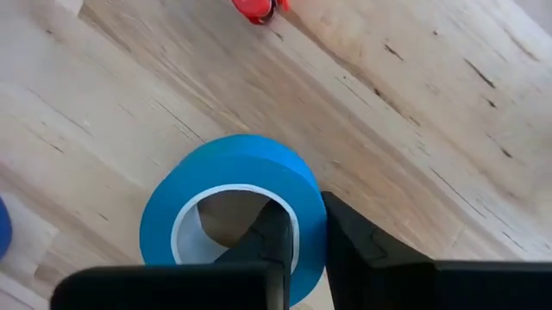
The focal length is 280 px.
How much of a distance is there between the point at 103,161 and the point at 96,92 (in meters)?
0.027

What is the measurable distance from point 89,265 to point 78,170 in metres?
0.047

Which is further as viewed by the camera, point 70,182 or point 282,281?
point 70,182

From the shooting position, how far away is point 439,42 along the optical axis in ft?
0.290

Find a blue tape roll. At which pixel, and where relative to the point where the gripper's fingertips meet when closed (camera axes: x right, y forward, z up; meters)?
(234, 202), offset (-0.029, 0.002, -0.001)

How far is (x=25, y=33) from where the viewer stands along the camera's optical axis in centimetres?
10.0

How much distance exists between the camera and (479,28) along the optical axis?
0.282 ft

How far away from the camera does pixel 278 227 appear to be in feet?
0.246

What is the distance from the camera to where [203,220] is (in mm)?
114

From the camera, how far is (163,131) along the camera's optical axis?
4.18 inches

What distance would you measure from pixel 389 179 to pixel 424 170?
0.013 m

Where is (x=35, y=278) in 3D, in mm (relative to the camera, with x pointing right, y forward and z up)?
(-118, 133, -60)

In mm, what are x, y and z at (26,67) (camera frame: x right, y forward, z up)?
(-96, 104, 33)

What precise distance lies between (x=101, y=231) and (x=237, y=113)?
0.083m

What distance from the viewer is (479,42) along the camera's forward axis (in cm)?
8.7

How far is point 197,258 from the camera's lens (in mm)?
103

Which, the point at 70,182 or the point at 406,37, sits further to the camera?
the point at 70,182

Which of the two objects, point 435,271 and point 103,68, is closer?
point 435,271
